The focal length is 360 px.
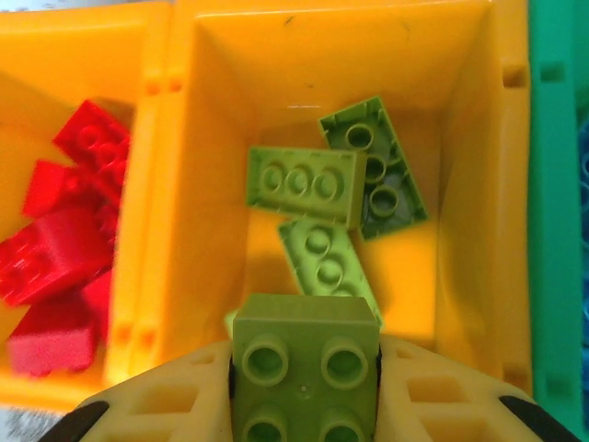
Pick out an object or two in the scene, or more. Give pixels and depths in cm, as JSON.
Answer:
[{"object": "red-brick bin", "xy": [28, 83], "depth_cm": 18.3}]

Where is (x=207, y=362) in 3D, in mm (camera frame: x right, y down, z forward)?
(-20, 31, 79)

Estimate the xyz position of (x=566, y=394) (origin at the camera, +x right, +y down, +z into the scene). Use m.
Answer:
(0.072, 0.046, 0.095)

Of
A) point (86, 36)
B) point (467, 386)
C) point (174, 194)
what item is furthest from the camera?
point (86, 36)

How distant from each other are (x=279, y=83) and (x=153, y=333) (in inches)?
4.73

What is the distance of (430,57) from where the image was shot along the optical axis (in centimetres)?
13.8

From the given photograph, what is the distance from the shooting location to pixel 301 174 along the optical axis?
0.545ft

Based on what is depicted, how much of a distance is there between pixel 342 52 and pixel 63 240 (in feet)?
0.502

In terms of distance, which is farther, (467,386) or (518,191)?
(518,191)

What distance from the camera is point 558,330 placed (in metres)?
0.096

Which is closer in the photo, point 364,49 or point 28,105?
point 364,49

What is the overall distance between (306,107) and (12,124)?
15.0 cm

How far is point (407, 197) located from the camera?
16.1cm

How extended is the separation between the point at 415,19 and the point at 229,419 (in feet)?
0.429

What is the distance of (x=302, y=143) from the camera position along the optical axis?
19.3 centimetres

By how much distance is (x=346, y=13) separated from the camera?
0.400 ft

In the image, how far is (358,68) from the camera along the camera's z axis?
0.496 feet

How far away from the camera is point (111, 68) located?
166 mm
